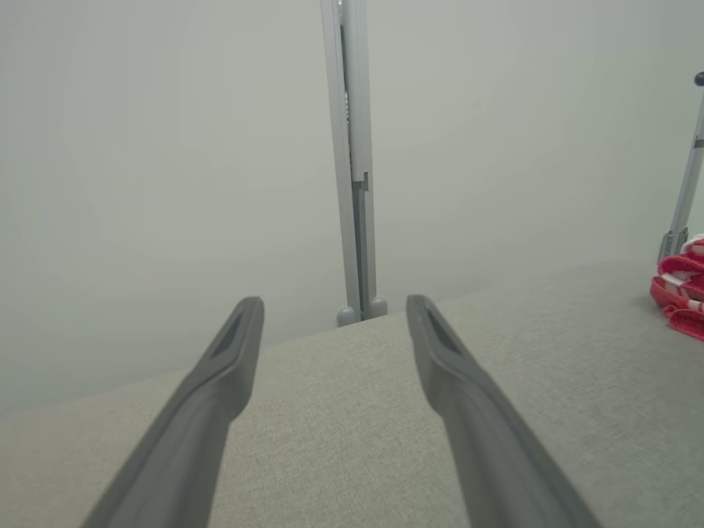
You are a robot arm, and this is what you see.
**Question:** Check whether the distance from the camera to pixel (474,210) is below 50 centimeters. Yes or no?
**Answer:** No.

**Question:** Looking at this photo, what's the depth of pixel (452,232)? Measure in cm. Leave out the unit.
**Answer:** 75.6

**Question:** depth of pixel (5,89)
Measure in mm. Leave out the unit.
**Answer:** 408

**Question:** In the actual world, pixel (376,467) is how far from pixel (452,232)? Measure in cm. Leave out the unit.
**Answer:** 59.2

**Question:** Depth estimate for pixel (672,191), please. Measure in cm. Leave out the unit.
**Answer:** 93.6

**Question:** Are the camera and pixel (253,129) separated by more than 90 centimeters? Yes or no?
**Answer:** No.

